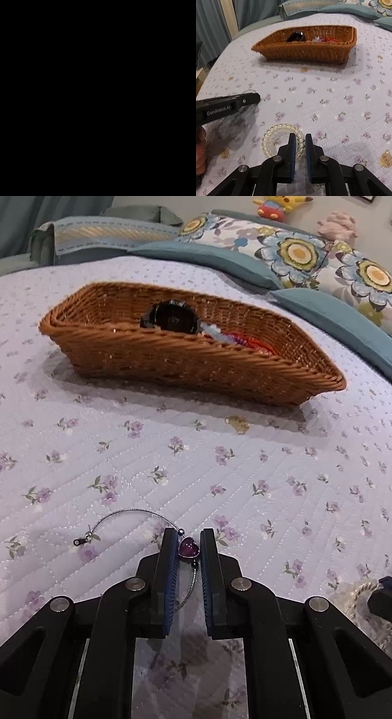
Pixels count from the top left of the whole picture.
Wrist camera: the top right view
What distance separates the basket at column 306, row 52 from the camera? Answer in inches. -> Approximately 9.5 in.
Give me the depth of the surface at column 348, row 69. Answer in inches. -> 8.8 in from the camera.
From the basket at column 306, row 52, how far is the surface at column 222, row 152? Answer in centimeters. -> ~26.1 cm
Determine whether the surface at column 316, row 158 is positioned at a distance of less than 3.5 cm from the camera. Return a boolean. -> false
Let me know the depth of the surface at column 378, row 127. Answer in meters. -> Its depth is about 0.119 m.
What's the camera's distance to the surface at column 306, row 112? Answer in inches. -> Approximately 6.7 in.
